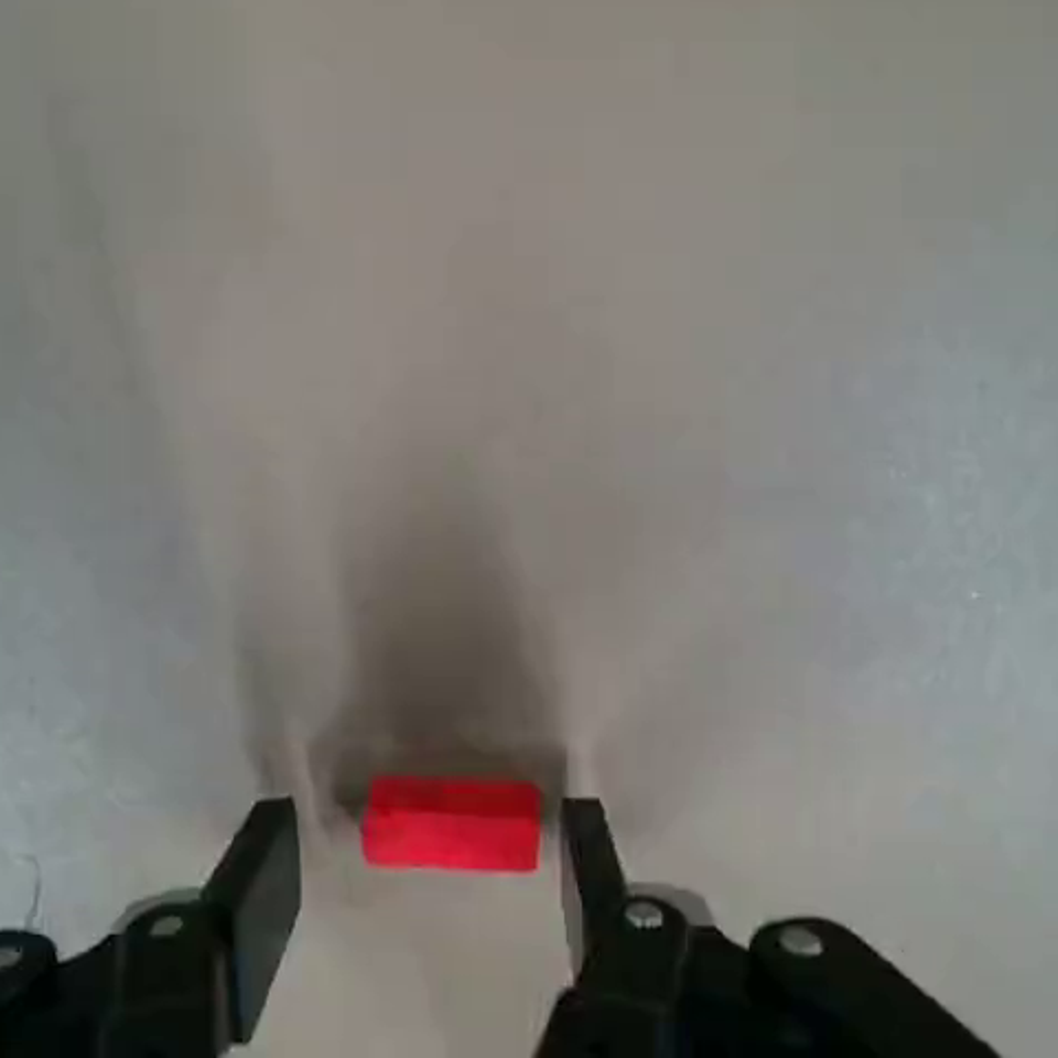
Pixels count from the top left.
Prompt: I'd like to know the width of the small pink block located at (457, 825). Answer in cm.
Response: 1.5 centimeters

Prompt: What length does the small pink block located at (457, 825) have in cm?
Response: 3.1 centimeters

